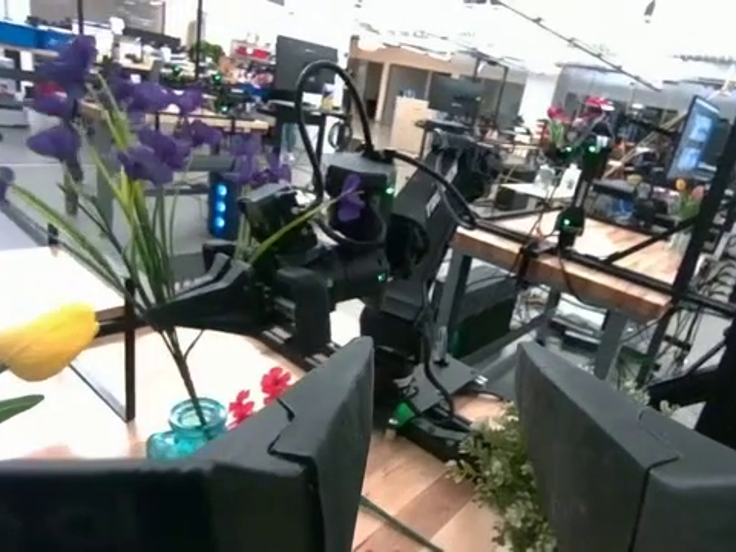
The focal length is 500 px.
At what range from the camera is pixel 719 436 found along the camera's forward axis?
0.385 m

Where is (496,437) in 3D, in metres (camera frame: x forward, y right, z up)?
(0.406, 0.107, -0.135)

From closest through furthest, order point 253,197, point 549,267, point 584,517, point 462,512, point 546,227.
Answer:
point 584,517, point 253,197, point 462,512, point 549,267, point 546,227

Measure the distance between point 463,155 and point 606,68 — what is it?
540.9cm

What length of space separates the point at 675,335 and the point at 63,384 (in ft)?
8.787

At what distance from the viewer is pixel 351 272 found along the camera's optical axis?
1.450 feet

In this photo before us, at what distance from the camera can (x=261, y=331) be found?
402mm

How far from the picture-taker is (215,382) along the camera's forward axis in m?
0.687

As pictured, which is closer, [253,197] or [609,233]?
[253,197]

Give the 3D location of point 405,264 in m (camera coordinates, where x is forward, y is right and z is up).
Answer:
(0.494, 0.038, 0.011)

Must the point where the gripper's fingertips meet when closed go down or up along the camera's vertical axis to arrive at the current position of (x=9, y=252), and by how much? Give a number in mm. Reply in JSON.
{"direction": "up", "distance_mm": 47}

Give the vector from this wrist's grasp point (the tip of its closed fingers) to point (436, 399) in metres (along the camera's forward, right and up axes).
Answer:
(0.565, 0.075, -0.149)

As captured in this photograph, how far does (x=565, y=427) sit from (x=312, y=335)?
287 mm

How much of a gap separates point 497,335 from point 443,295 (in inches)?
25.73

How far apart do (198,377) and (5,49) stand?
215.67 inches

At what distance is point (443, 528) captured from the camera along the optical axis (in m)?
0.503

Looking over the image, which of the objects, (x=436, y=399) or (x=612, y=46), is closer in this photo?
(x=436, y=399)

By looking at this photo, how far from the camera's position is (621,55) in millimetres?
4935

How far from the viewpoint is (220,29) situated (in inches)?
181.68

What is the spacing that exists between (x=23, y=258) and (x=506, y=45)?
16.592 ft

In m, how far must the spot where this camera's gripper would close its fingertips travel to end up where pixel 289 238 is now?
0.317

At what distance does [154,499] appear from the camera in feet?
0.119

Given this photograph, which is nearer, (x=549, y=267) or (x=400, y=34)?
(x=549, y=267)

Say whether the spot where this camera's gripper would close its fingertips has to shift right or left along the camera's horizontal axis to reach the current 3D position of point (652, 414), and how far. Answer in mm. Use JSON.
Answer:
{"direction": "right", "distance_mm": 24}

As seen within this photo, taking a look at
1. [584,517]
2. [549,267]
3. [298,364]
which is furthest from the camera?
[549,267]

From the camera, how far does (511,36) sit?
476.2cm

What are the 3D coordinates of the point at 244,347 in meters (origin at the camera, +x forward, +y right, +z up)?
(0.786, -0.190, -0.111)
